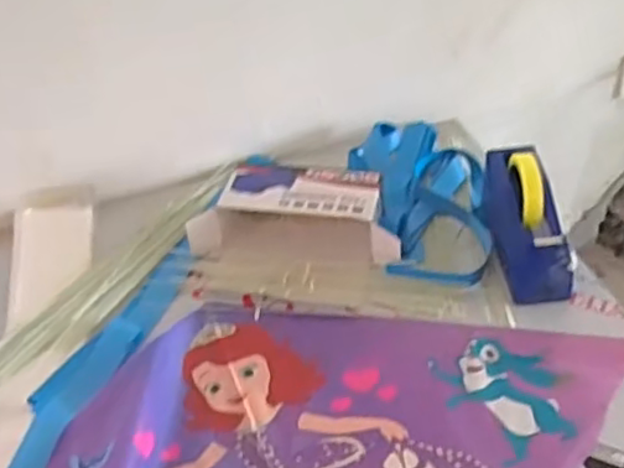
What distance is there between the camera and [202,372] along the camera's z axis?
881 mm

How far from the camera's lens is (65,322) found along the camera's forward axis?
919mm

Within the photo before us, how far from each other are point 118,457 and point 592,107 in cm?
100.4

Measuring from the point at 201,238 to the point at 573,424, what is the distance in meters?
0.509

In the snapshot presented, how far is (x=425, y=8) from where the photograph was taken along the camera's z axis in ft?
3.982

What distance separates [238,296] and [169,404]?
0.177 m

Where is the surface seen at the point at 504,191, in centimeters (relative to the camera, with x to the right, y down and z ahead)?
(23.6, -5.3, 93.3)

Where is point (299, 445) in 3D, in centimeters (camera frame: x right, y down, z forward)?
(-1.4, 22.2, 80.1)

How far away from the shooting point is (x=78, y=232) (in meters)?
1.059

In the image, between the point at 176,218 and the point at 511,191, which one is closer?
the point at 511,191

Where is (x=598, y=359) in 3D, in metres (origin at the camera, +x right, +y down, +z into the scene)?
(0.315, 0.138, 0.841)

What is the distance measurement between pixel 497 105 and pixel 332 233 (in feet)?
1.477

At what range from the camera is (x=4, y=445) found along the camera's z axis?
0.809 meters

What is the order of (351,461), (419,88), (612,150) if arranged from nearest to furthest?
(351,461) < (419,88) < (612,150)

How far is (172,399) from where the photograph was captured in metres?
0.845

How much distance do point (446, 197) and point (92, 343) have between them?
510mm

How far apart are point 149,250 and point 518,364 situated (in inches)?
19.39

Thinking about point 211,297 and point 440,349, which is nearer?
point 440,349

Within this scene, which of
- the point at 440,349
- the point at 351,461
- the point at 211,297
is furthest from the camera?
the point at 211,297

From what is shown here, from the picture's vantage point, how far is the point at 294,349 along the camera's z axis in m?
0.895

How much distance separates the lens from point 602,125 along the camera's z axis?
1.374 m

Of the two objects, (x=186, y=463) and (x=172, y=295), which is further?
(x=172, y=295)

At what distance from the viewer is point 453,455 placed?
2.560 ft
